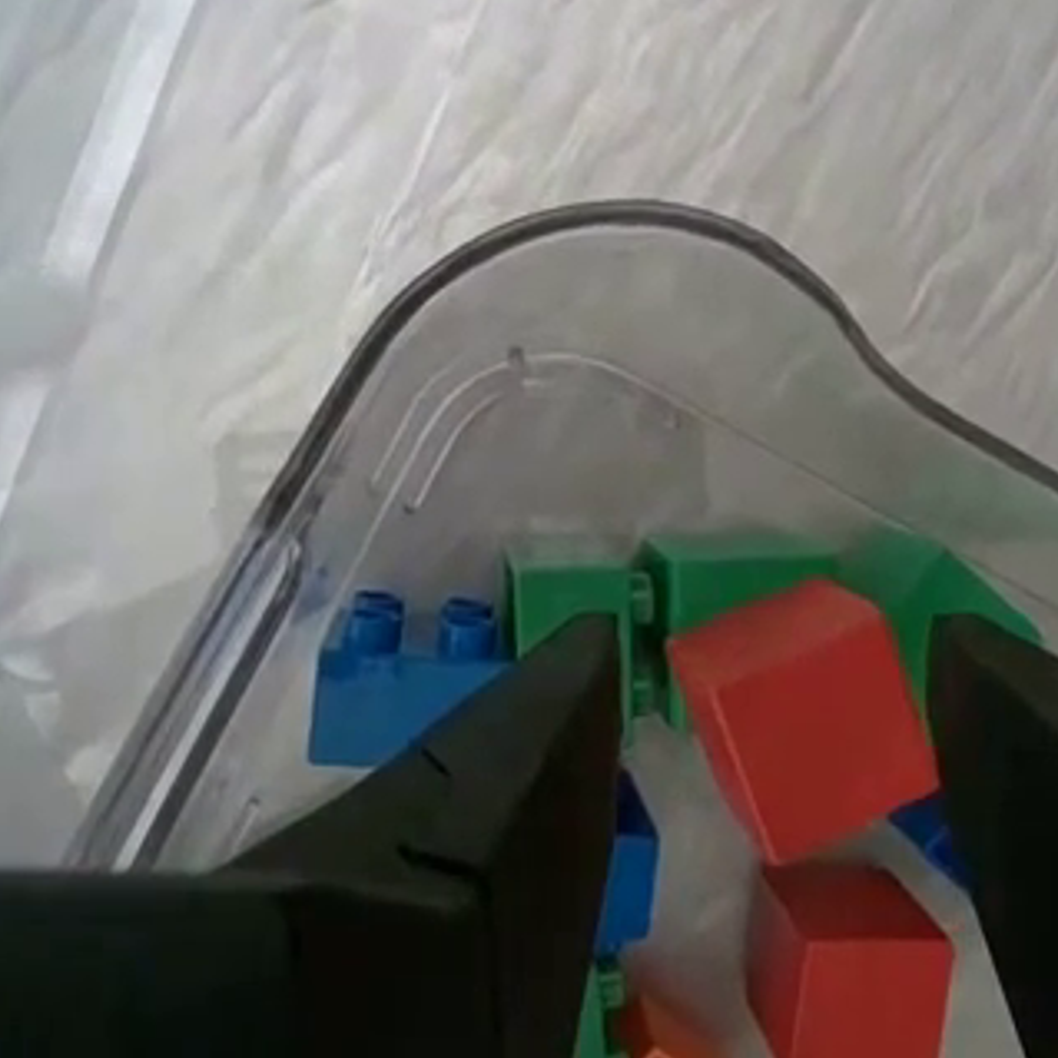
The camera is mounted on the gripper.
**Question:** Is the red cube @ x=791, y=671's pixel column index in the image lower than the blue block @ x=393, y=688's?
**Answer:** no

**Question:** If the aim is to nudge the red cube @ x=791, y=671 so it ends up nearer the blue block @ x=393, y=688, should the gripper contact the red cube @ x=791, y=671 on its right or left side from the camera's perspective?
**Answer:** right

